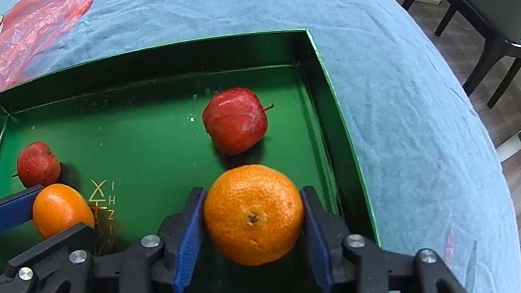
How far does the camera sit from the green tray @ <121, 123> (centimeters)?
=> ~16.0 centimeters
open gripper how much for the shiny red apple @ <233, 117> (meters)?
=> ~0.033 meters
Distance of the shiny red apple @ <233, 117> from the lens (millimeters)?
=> ~126 millimeters
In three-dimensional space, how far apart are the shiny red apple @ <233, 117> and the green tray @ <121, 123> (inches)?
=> ~3.5 inches
